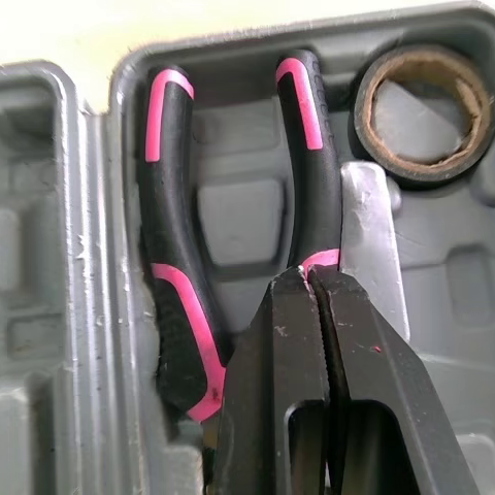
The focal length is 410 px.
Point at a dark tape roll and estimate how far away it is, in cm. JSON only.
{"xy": [437, 66], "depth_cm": 11.3}
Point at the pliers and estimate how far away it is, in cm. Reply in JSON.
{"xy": [196, 345], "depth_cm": 9.8}
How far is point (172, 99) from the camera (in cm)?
11.1
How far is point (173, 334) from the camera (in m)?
0.100
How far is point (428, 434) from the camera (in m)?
0.054
